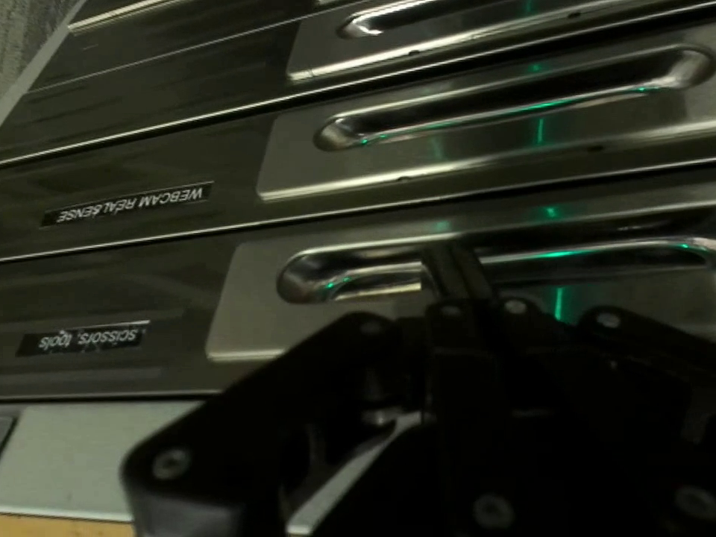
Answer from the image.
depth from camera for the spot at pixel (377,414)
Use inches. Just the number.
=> 4.9
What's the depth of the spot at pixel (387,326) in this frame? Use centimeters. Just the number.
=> 12.2
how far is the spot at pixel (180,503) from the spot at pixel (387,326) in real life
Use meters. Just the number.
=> 0.056
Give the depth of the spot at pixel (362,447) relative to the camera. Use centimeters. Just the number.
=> 12.2
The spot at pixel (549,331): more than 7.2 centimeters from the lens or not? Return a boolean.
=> True
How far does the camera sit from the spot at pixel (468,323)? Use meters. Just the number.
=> 0.121
